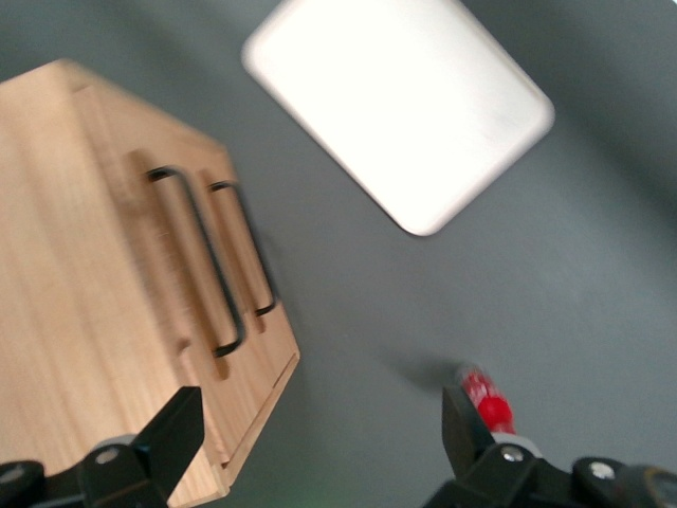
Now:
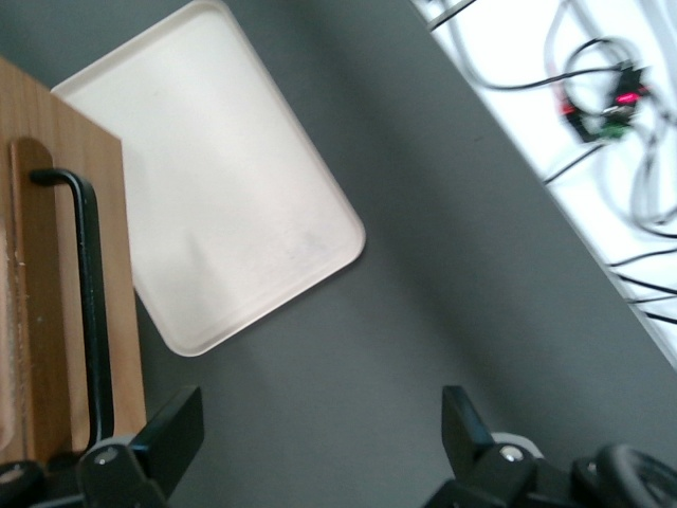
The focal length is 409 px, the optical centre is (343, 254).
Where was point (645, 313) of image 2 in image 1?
out of view
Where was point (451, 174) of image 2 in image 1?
[614, 37]
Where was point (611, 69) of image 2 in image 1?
out of view
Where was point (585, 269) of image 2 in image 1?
out of view
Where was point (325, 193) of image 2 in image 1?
[506, 76]
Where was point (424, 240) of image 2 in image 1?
[597, 100]
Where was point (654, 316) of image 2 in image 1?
out of view
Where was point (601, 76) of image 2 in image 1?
out of view
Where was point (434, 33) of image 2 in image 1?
out of view
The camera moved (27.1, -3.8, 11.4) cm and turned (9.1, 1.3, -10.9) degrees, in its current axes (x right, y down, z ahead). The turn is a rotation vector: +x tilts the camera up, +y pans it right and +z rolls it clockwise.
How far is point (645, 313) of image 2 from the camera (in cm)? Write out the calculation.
In image 1: out of view, so can't triangulate
Depth: about 46.0 cm
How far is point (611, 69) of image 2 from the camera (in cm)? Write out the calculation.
In image 1: out of view, so can't triangulate
Depth: about 48.0 cm
